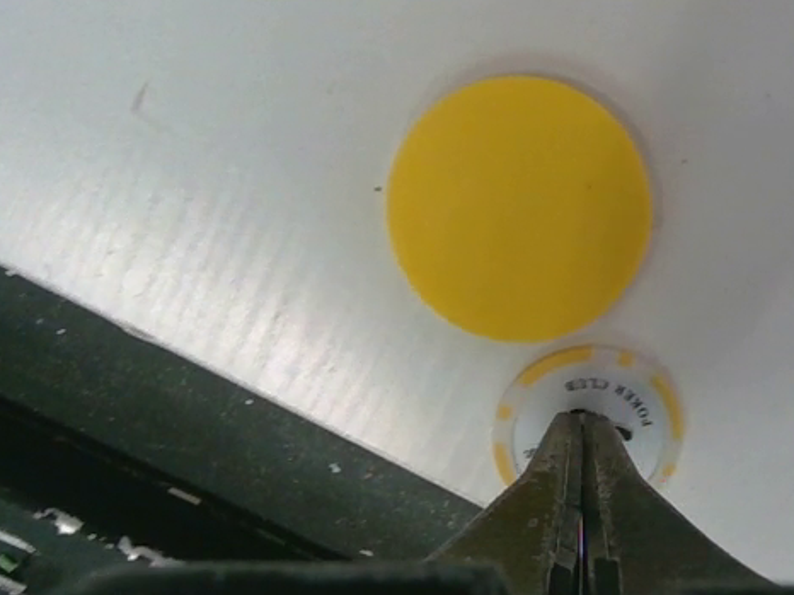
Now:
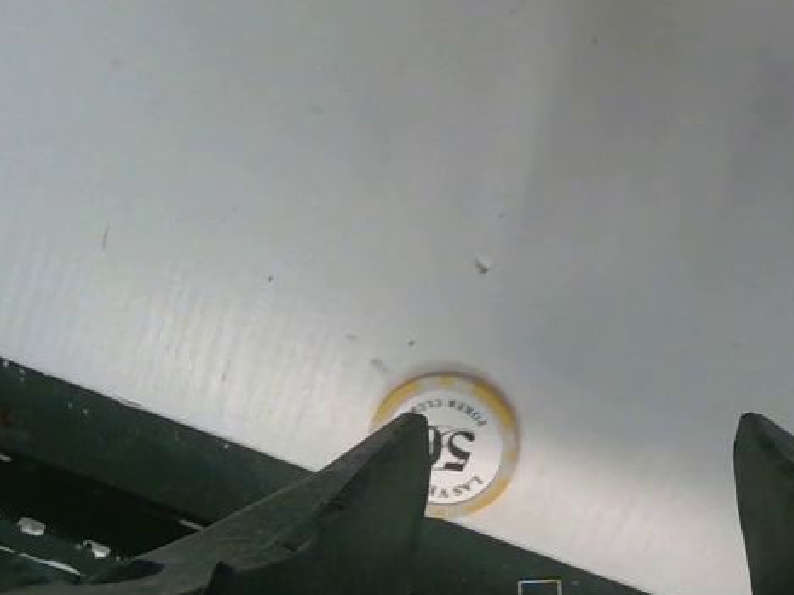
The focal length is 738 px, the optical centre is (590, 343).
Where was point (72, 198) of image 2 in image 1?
[98, 32]
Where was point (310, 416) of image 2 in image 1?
[389, 383]
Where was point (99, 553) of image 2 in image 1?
[66, 527]
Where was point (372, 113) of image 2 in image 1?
out of view
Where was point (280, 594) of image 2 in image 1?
on the gripper
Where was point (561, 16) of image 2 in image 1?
out of view
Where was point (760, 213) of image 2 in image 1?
out of view
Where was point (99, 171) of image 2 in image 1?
[145, 0]
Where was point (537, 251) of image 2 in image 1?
[720, 213]
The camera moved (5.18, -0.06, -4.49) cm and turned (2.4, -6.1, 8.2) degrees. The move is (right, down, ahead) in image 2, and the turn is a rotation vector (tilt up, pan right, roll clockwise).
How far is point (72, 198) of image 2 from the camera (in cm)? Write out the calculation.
In image 1: (98, 32)
Lens distortion: too large to triangulate
Depth ≈ 18.3 cm
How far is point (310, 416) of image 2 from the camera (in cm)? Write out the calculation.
In image 1: (389, 383)
Lens distortion: small
With the camera's turn undone = (389, 383) rotated by (-2.4, 6.1, -8.2) degrees = (480, 435)
Disparity in x = 480 - 310 = 170 px
Pixels from centre = 480 - 590 = -110 px
Depth = (focal length · move right - pixels from centre · move ahead) / disparity = (738 · 5.18 - (-110) · (-4.49)) / 170 = (3822.84 - 493.9) / 170 = 3328.94 / 170 = 19.6 cm
